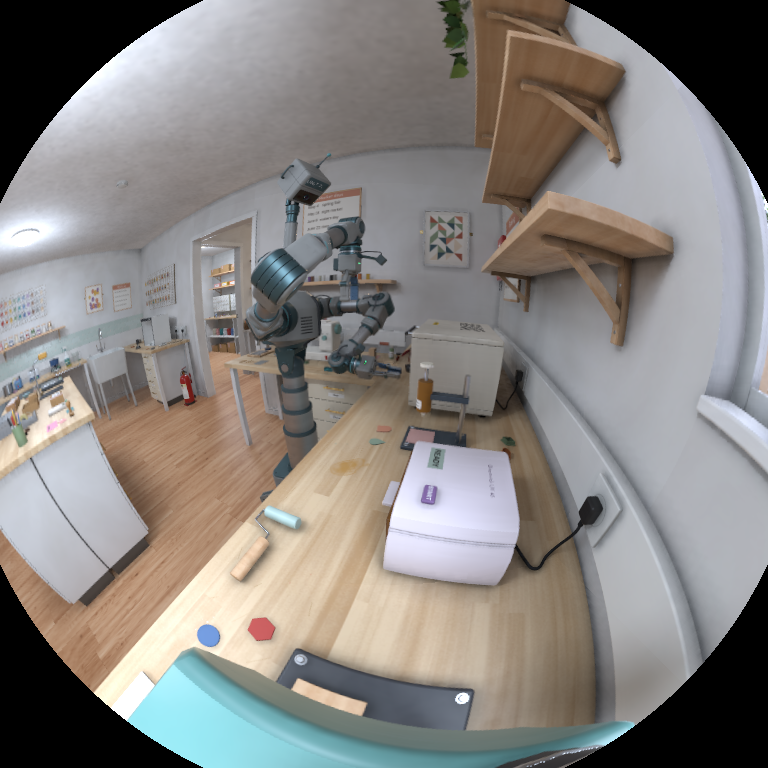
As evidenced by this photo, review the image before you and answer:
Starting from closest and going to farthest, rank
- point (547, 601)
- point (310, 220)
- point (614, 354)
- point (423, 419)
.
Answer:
point (547, 601), point (614, 354), point (423, 419), point (310, 220)

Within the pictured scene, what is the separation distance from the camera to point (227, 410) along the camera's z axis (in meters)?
2.579

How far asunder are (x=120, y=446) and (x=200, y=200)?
9.094 ft

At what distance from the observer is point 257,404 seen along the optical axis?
276.7cm

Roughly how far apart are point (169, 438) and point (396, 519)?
274.9 cm

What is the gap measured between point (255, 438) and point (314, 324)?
165.6 cm

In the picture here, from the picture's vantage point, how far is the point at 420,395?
24.13 inches

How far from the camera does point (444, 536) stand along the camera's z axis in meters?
0.291

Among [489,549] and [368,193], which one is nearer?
[489,549]

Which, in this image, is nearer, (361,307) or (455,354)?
(455,354)

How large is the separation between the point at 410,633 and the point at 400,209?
2.085 m

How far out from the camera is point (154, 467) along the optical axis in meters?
1.493

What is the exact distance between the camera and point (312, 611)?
0.246m

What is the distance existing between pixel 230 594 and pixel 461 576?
1.136 feet

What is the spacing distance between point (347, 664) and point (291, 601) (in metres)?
0.124

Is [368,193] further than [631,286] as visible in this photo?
Yes

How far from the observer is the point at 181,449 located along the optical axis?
1796mm

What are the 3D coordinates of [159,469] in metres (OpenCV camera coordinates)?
(-1.902, 0.724, 1.488)

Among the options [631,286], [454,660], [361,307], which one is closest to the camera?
[454,660]

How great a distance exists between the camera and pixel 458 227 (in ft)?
4.900

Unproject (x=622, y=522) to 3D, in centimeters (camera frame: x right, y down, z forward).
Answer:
(31.0, 18.0, 19.2)

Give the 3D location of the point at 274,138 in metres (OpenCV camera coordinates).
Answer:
(-0.760, -1.705, 1.068)

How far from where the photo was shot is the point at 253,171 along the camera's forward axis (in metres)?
1.491
